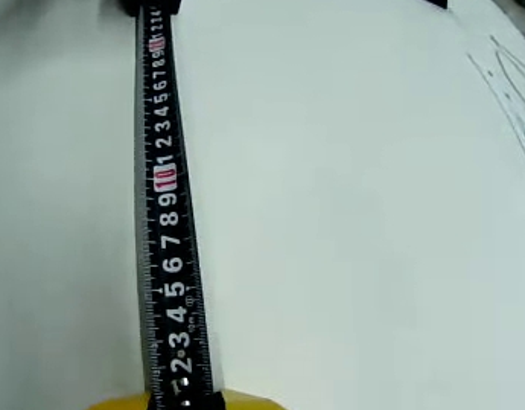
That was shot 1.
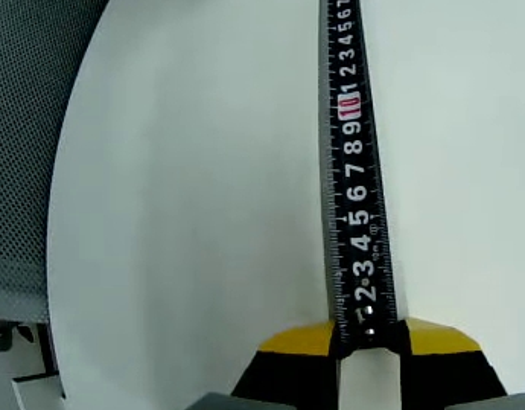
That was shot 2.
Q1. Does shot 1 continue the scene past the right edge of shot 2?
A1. yes

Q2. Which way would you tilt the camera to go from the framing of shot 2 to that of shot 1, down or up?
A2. up

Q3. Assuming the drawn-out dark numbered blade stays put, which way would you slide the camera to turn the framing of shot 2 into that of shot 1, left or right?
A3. right

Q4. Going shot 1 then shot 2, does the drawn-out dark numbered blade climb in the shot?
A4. yes

